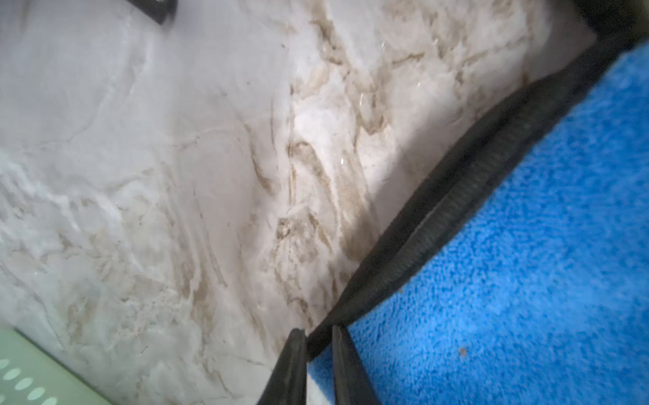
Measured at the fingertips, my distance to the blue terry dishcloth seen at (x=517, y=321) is 73mm.
